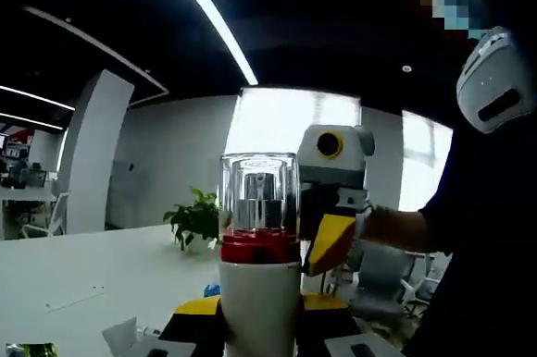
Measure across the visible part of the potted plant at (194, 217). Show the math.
Real size: about 25.4 cm
Opposite edges: (181, 205), (215, 238)
Apparent size = sqrt((215 - 181)^2 + (238 - 205)^2) = 47 px
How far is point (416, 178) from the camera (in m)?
2.03
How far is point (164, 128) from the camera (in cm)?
296.6
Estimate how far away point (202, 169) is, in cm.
273.2
